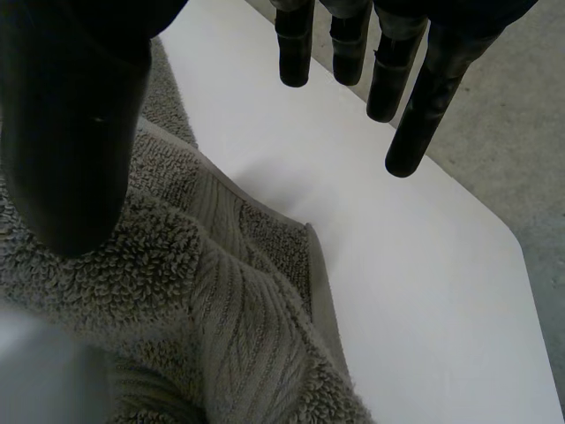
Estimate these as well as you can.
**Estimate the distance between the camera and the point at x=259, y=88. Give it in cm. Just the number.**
39.0

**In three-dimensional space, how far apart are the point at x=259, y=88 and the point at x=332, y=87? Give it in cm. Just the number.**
18.8

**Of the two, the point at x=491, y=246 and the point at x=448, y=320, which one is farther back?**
point at x=491, y=246

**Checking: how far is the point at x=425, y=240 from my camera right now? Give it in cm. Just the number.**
36.5

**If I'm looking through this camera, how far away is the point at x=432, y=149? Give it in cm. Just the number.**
56.7

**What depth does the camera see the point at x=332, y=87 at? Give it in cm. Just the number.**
53.7

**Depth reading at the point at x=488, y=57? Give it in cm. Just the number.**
48.4

